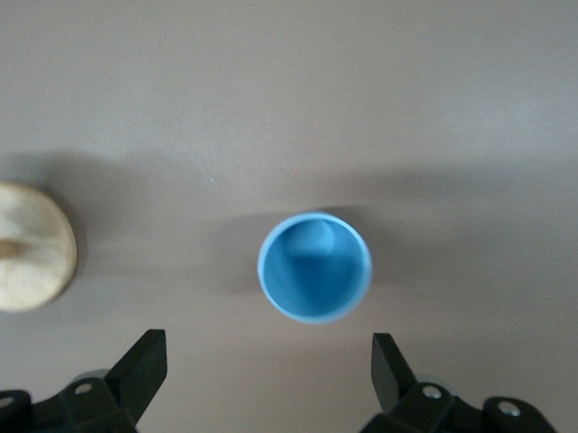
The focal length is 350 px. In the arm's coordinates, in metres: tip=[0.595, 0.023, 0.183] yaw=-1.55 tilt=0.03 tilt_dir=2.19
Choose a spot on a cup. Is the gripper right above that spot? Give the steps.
Cup: at (313, 263)
Where the gripper would land: (281, 287)
Error right in the picture ≈ 0.028 m
Error up in the picture ≈ -0.001 m
Picture right, in the arm's axes = (cos(yaw), sin(yaw)) = (cos(-1.55), sin(-1.55)) = (0.021, -1.000)
Picture up, in the arm's axes = (-sin(yaw), cos(yaw)) = (1.000, 0.021)
Move = error right × picture right + error up × picture up = 0.028 × (0.021, -1.000) + (-0.001) × (1.000, 0.021) = (0.000, -0.028) m
New position = tip + move = (0.595, 0.023) + (0.000, -0.028) = (0.595, -0.005) m
Length of the move = √(0.000² + (-0.028)²) = 0.028 m
Lined up (within 0.02 m)? 0.028 ≥ 0.02, so no
